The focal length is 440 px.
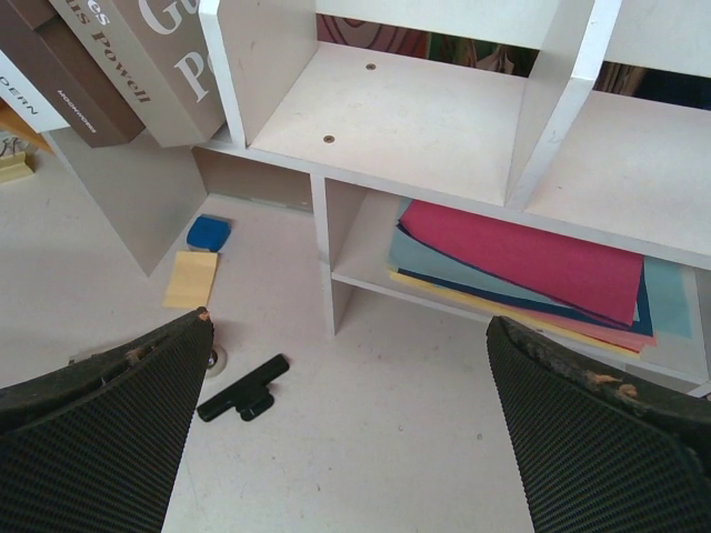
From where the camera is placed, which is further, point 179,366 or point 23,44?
point 23,44

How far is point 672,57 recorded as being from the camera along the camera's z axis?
11.58 inches

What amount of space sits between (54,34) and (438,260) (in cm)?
30.4

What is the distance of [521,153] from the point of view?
26.6 cm

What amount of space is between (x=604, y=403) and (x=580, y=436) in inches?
0.50

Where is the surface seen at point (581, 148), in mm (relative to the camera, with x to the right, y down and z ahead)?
(156, -84, 299)

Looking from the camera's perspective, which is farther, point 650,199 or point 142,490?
point 650,199

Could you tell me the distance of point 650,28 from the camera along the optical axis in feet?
0.934

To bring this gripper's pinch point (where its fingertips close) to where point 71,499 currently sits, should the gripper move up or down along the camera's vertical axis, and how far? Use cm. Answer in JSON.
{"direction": "down", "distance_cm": 2.3}

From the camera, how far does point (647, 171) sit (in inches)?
11.28

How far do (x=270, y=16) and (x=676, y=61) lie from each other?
0.274 meters

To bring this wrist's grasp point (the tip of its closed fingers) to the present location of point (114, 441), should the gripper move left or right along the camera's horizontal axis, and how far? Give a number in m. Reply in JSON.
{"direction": "left", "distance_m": 0.047}

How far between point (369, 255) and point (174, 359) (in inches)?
11.67

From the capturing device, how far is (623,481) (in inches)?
2.97

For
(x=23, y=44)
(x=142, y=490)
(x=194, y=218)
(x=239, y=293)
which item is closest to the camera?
(x=142, y=490)

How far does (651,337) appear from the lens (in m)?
0.349

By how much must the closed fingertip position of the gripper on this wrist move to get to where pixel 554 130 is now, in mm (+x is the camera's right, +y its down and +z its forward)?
(102, -88, 69)

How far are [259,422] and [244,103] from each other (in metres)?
0.304

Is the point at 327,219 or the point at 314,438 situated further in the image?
the point at 314,438

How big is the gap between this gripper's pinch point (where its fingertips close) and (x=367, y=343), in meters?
0.344

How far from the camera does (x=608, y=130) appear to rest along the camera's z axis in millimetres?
309

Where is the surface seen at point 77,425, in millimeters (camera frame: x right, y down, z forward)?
(-49, 27, 77)

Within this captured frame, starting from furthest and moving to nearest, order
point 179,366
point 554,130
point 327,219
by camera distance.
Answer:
point 327,219 → point 554,130 → point 179,366

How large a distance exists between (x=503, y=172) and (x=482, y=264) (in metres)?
0.115

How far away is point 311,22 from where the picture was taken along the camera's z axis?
13.48 inches

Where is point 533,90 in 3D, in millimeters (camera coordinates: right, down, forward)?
(120, -121, 293)

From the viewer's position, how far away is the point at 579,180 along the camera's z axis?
0.924ft
